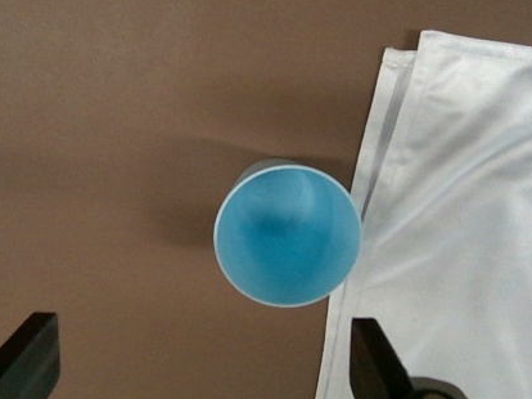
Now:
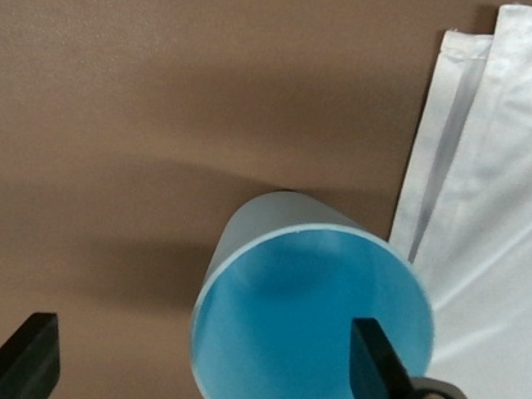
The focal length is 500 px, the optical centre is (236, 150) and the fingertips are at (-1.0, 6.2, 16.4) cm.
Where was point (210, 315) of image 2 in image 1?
[224, 230]
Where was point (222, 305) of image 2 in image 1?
[232, 226]
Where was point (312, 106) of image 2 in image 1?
[295, 100]
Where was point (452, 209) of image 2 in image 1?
[393, 171]
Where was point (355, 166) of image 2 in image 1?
[325, 141]
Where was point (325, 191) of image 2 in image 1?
[305, 158]
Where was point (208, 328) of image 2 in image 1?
[223, 238]
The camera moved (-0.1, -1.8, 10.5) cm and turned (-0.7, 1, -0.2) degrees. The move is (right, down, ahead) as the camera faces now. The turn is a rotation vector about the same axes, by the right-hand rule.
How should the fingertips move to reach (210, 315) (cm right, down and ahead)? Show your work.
In image 1: (224, 230)
Lens distortion: small
Without the rotation = (224, 230) rotated by (0.7, -1, 0.2) degrees = (215, 224)
Disparity in y = 224 - 315 = -91 px
Pixels from centre = 224 - 150 = 74 px
Depth = (focal length · move down - pixels from centre · move ahead) / disparity = (500 · (-1.8) - 74 · 10.5) / (-91) = (-900 - 777) / (-91) = -1677 / (-91) = 18.4 cm
Right of the camera = (x - centre x) · depth / focal length = (210 - 236) · 18.4 / 500 = -1.0 cm
Down from the camera = (y - centre y) · depth / focal length = (315 - 150) · 18.4 / 500 = 6.1 cm
Offset = (right, down, depth) - fingertips = (-1.0, 6.1, 18.4) - (-1.0, 6.2, 16.4) = (0.0, -0.1, 2.0) cm
Is that point where the fingertips would close? no
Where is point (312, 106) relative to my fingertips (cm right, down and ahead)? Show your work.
In image 1: (295, 100)
Lens distortion: small
Without the rotation = (295, 100) rotated by (0.7, -1, 0.2) degrees = (286, 94)
Disparity in x = 286 - 312 = -26 px
Pixels from centre = 286 - 236 = 50 px
Depth = (focal length · move right - pixels from centre · move ahead) / disparity = (500 · (-0.1) - 50 · 10.5) / (-26) = (-50 - 525) / (-26) = -575 / (-26) = 22.1 cm
Right of the camera = (x - centre x) · depth / focal length = (312 - 236) · 22.1 / 500 = 3.4 cm
Down from the camera = (y - centre y) · depth / focal length = (106 - 150) · 22.1 / 500 = -1.9 cm
Offset = (right, down, depth) - fingertips = (3.4, -1.9, 22.1) - (-1.0, 6.2, 16.4) = (4.4, -8.1, 5.7) cm
Is that point where the fingertips would close? no
